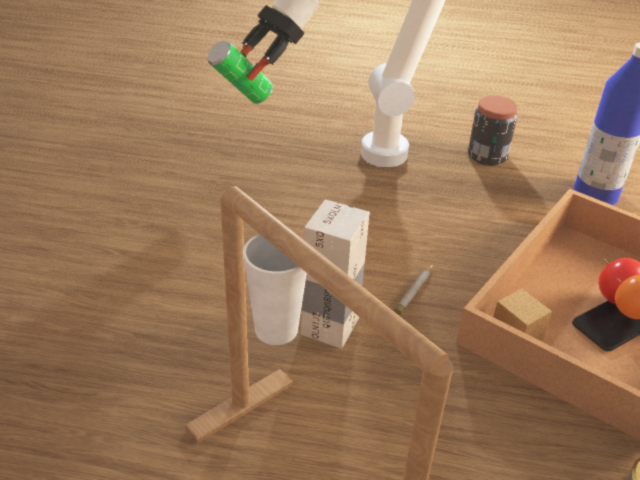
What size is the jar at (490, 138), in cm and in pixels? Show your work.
True size ~ 13.8 cm
Edge pixels: (486, 164), (499, 96)
Size in the image = sqrt((499 - 486)**2 + (164 - 96)**2) = 69 px
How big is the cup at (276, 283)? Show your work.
True size ~ 10.8 cm
Edge pixels: (271, 244), (286, 342)
Size in the image = sqrt((286 - 271)**2 + (342 - 244)**2) = 99 px
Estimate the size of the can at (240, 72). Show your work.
True size ~ 13.9 cm
Edge pixels: (212, 47), (267, 97)
Size in the image = sqrt((267 - 212)**2 + (97 - 47)**2) = 74 px
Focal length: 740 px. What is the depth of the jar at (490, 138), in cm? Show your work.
Distance from the camera = focal length * true size / size in the image = 740 * 13.8 / 69 = 148.0 cm
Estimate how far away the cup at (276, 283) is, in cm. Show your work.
Distance from the camera = focal length * true size / size in the image = 740 * 10.8 / 99 = 80.7 cm
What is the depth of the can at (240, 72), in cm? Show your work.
Distance from the camera = focal length * true size / size in the image = 740 * 13.9 / 74 = 139.0 cm
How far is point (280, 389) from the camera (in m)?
1.053
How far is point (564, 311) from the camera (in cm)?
120.7
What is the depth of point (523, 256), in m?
1.228
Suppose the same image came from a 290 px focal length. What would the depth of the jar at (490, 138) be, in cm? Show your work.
Distance from the camera = focal length * true size / size in the image = 290 * 13.8 / 69 = 58.0 cm
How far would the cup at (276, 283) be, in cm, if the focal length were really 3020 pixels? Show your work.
Distance from the camera = focal length * true size / size in the image = 3020 * 10.8 / 99 = 329.5 cm
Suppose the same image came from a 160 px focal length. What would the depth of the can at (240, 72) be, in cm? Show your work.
Distance from the camera = focal length * true size / size in the image = 160 * 13.9 / 74 = 30.1 cm
